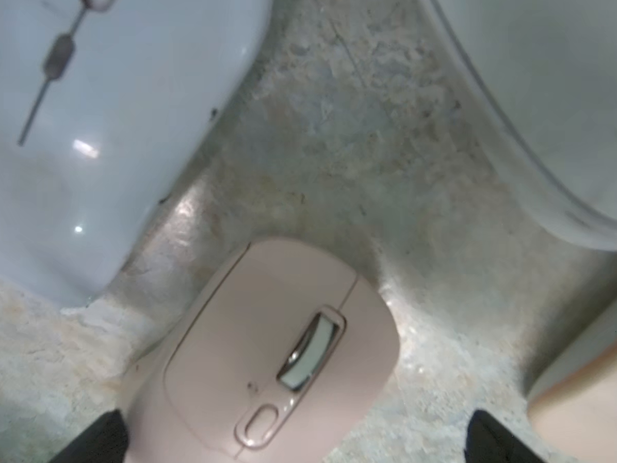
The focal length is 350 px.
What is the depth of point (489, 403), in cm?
12.8
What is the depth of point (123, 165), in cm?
7.5
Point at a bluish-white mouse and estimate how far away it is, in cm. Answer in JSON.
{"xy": [84, 88], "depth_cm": 6.8}
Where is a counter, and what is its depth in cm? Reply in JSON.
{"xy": [341, 136], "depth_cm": 9.5}
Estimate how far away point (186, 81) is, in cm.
7.0
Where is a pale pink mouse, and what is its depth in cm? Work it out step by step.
Location: (261, 382)
Endpoints: (180, 319), (325, 454)
Size in the image = √((325 − 180)² + (454 − 319)²) = 198 px
True size ≈ 5.4 cm
Distance from the camera = focal length × true size / size in the image = 350 × 5.4 / 198 = 9.5 cm
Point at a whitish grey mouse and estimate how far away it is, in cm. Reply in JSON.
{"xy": [609, 71], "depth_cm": 6.2}
